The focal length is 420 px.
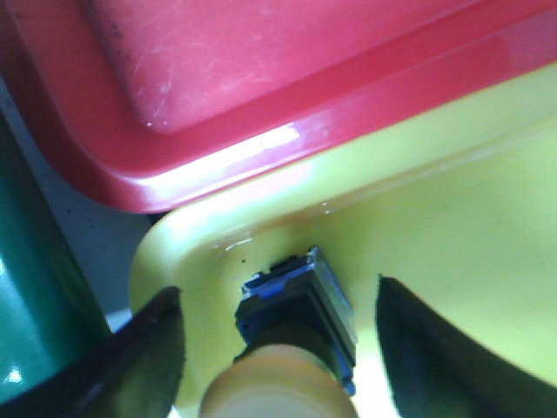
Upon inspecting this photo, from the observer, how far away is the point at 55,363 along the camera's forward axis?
0.352 ft

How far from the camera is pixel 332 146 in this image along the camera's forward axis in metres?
0.122

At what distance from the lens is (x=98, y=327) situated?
0.397ft

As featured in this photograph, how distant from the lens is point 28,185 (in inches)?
4.48

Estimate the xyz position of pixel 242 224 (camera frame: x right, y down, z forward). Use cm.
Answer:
(-1.2, 0.8, 13.4)

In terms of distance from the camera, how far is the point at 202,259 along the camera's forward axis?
154mm

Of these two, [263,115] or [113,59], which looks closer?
[263,115]

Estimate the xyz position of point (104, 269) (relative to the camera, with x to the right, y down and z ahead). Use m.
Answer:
(-0.070, 0.028, 0.170)

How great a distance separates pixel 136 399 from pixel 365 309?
92 mm

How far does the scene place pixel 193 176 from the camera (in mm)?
128

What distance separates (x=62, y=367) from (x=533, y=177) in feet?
0.473

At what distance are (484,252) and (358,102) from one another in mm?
74

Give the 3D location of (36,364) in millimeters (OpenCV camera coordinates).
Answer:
(-60, 41, 106)

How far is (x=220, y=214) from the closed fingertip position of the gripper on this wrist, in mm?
36

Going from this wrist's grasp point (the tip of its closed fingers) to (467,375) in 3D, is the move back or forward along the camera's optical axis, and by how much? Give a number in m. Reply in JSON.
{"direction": "back", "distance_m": 0.042}

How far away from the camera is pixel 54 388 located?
0.070 meters

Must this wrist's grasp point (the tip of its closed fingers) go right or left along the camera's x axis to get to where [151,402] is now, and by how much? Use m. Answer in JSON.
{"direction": "left", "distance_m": 0.031}

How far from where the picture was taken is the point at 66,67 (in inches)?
5.34

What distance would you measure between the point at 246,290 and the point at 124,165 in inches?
2.24

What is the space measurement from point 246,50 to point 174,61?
26 mm

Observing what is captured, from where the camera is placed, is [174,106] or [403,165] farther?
[174,106]

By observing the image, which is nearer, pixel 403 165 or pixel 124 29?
pixel 403 165

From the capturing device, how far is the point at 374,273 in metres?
0.156

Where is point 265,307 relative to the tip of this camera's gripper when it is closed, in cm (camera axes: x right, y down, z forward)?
(-0.5, 0.0, 0.7)

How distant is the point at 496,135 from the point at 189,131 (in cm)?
9.3
